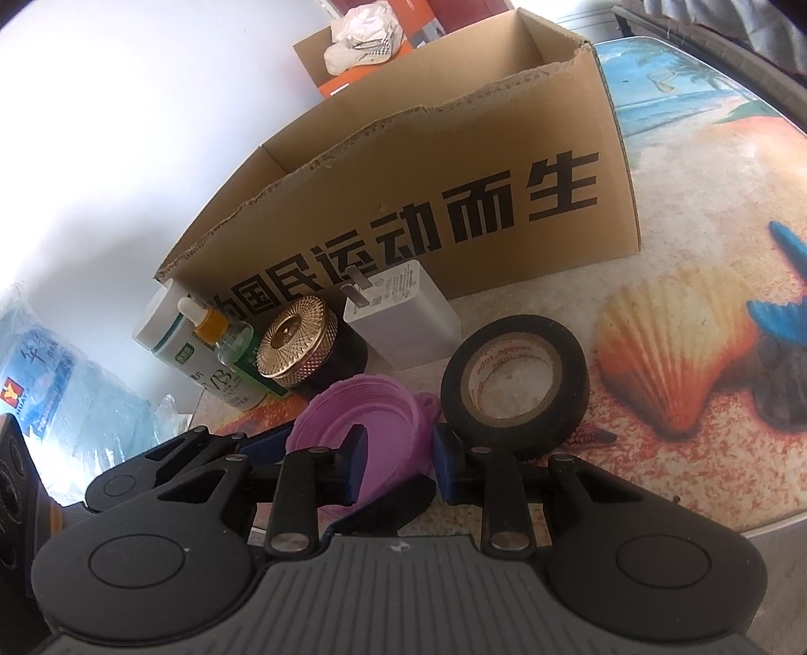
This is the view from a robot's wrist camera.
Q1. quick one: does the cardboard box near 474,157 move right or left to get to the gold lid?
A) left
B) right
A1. A

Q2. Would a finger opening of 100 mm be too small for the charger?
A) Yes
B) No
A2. B

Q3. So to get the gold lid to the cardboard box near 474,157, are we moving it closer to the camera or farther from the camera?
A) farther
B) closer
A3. B

